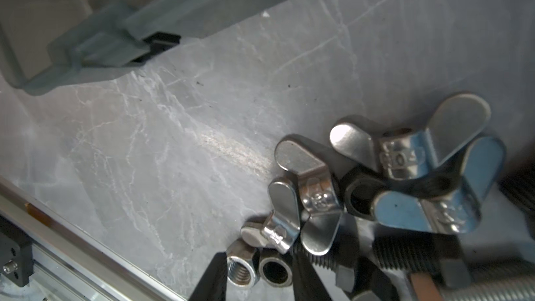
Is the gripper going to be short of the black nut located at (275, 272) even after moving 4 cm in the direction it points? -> No
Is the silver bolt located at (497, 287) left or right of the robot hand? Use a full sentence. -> The silver bolt located at (497, 287) lies to the gripper's right.
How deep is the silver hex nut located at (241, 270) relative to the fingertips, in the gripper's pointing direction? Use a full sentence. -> Along the tool axis, the silver hex nut located at (241, 270) sits beyond the tool tip by 2.7 cm.
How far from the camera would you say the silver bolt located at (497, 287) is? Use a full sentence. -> In this image, the depth of the silver bolt located at (497, 287) is roughly 9.1 cm.
